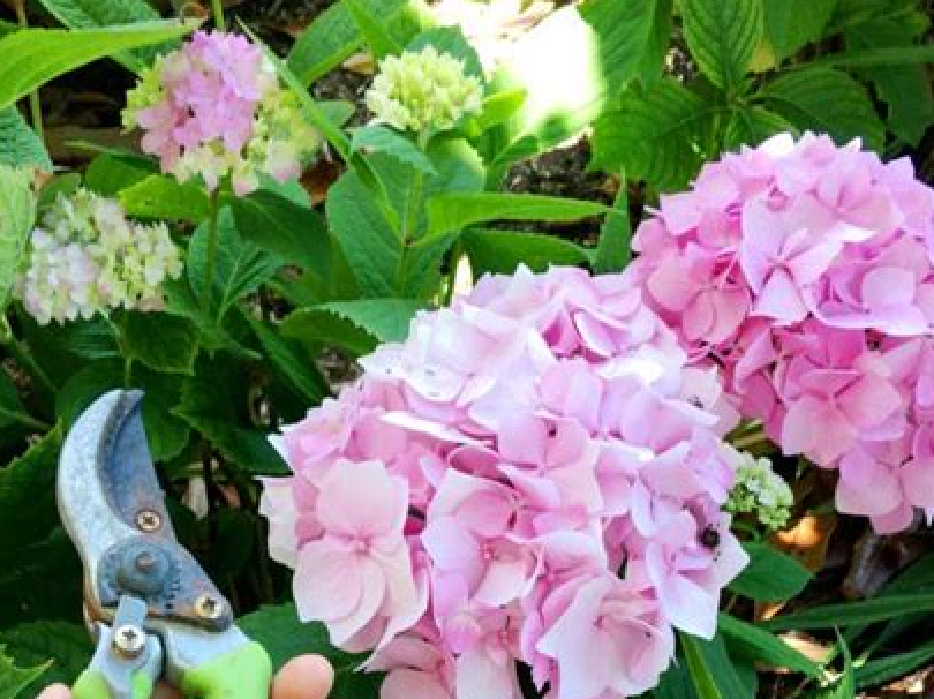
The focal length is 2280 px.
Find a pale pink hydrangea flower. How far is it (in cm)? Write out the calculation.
Position in the image: (513, 504)
Edge pixels: (347, 647), (679, 356)
Size in the image = √((679 − 347)² + (647 − 356)²) = 441 px
True size ≈ 13.8 cm
Depth = focal length × true size ÷ size in the image = 2280 × 13.8 ÷ 441 = 71.3 cm
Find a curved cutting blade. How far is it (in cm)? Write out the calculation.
Position in the image: (127, 522)
Edge pixels: (81, 414), (171, 619)
Size in the image = √((171 − 81)² + (619 − 414)²) = 224 px
True size ≈ 7.1 cm
Depth = focal length × true size ÷ size in the image = 2280 × 7.1 ÷ 224 = 72.3 cm
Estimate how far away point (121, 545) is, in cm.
71.3
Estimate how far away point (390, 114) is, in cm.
76.5
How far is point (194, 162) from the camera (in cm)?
78.6
